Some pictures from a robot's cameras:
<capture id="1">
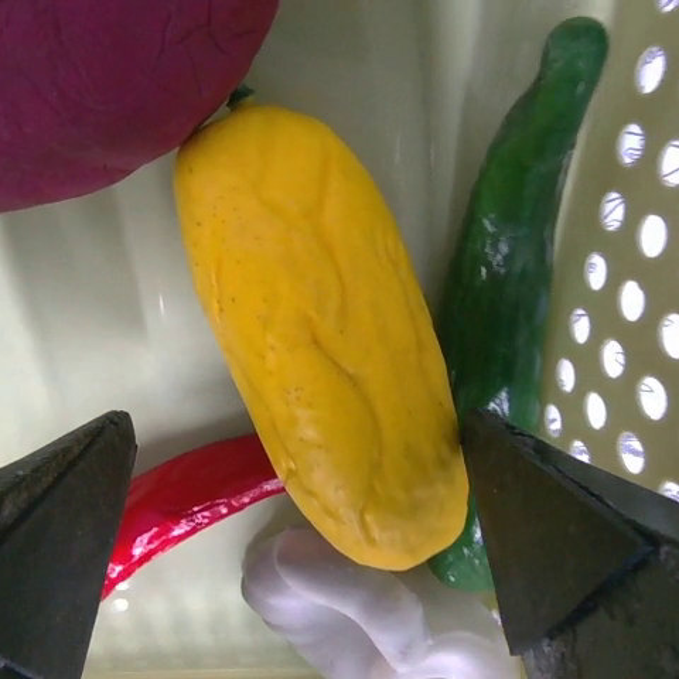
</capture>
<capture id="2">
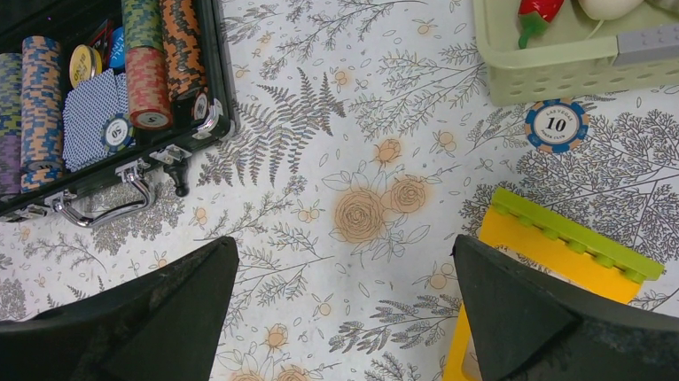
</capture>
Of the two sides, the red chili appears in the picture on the right.
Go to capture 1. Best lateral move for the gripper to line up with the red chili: left.
